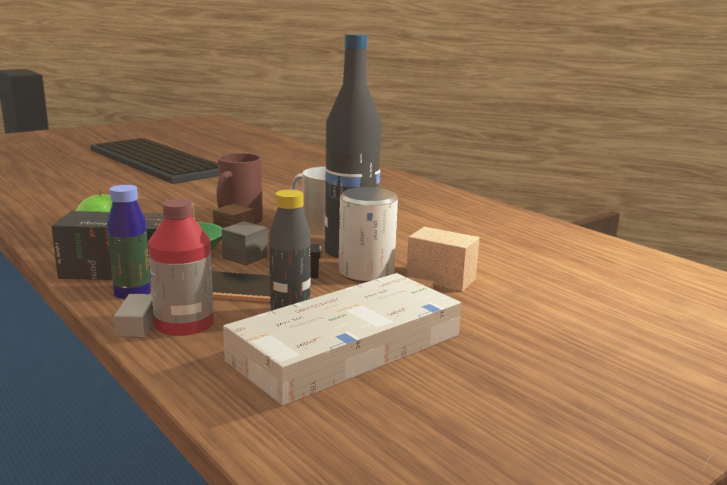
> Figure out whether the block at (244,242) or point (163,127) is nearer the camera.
the block at (244,242)
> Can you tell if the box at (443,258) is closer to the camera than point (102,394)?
yep
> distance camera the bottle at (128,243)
around 0.84 m
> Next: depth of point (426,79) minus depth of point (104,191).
around 2.09 m
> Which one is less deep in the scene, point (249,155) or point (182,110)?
point (249,155)
